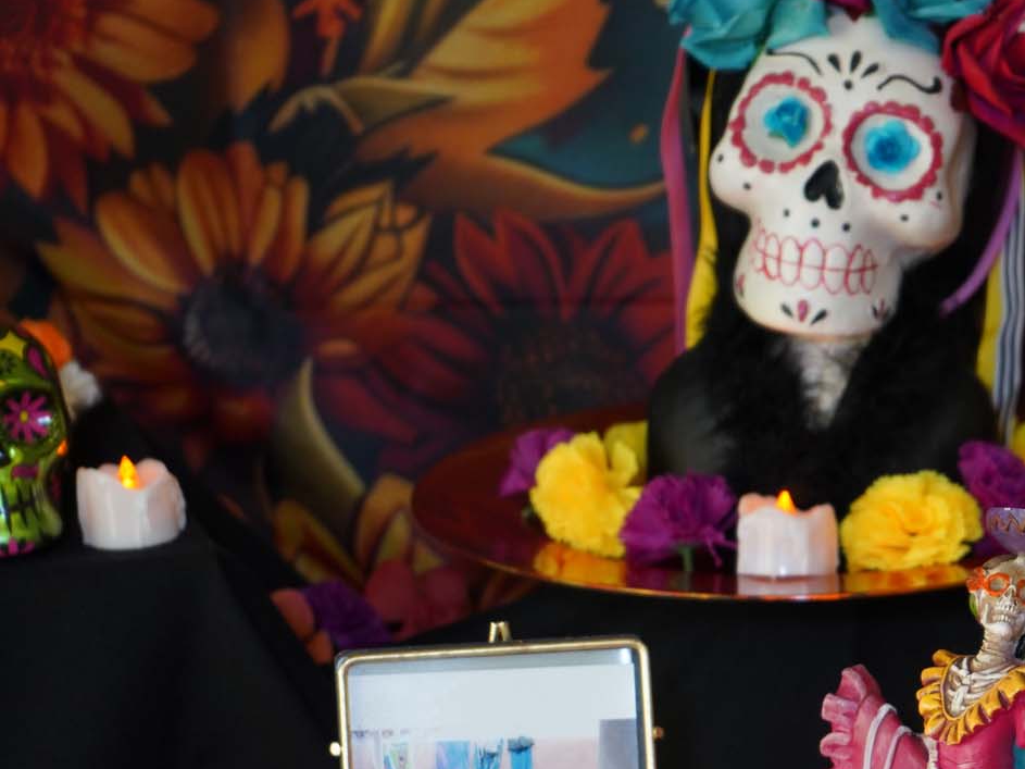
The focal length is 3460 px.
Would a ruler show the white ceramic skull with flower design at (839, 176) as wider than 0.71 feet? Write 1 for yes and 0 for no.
0
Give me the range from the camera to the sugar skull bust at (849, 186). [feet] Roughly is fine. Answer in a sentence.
The sugar skull bust at (849, 186) appears at a camera distance of 5 feet.
